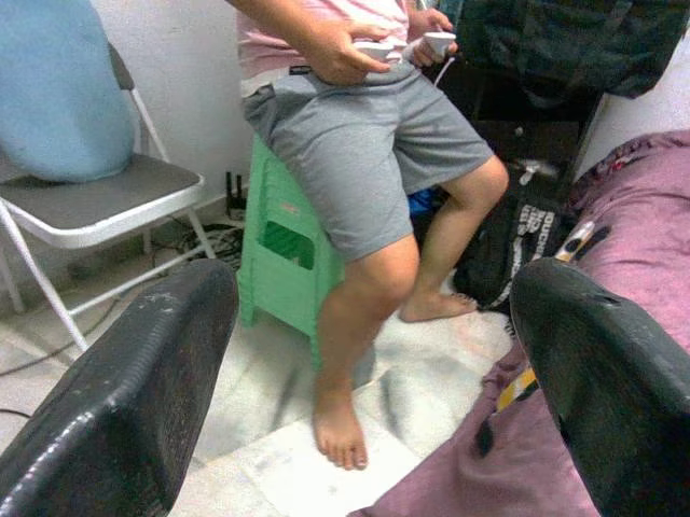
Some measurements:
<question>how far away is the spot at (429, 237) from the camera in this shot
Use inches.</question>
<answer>The camera is 41.9 in from the spot at (429, 237).</answer>
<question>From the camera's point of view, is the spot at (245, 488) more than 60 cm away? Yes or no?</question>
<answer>yes</answer>
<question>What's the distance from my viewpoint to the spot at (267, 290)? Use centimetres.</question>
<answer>Depth: 108.1 cm.</answer>
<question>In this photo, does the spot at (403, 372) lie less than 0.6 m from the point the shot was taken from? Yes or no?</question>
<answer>no</answer>
